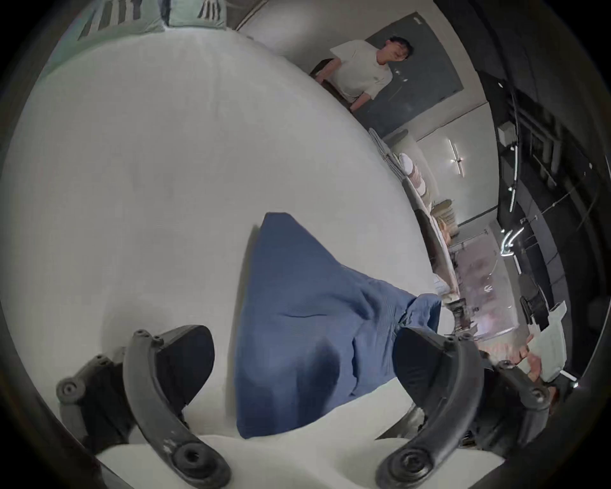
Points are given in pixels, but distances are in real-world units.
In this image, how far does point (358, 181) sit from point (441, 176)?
3.974 m

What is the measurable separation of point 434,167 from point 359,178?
368.5 cm

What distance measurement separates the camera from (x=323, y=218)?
221 mm

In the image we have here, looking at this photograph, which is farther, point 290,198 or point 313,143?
point 313,143

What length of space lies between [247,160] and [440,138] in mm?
3672

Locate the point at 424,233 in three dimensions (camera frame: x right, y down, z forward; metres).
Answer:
(1.253, -0.115, 1.649)

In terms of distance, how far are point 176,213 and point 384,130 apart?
3.229m

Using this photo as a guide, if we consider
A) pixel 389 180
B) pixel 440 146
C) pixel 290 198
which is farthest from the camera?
pixel 440 146

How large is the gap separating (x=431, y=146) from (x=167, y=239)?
3752 mm

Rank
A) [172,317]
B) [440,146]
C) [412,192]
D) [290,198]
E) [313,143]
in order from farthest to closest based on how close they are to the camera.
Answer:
[440,146] → [412,192] → [313,143] → [290,198] → [172,317]

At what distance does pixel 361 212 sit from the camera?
0.318 metres

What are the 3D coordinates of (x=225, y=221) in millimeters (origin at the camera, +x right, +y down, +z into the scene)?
(-62, -17, 129)

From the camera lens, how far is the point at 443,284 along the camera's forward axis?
206.5cm

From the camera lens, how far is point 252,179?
6.45 inches

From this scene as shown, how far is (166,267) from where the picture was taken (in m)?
0.088

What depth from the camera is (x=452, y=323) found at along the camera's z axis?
9.457 feet

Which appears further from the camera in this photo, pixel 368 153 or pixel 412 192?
pixel 412 192

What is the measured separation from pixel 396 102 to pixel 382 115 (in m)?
0.316

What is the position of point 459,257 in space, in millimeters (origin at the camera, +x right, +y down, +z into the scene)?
(6306, 537, 5691)

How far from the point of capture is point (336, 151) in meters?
0.368

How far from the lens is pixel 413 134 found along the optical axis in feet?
7.686

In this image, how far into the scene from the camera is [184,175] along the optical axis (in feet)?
0.380

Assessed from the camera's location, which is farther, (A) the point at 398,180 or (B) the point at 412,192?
(B) the point at 412,192
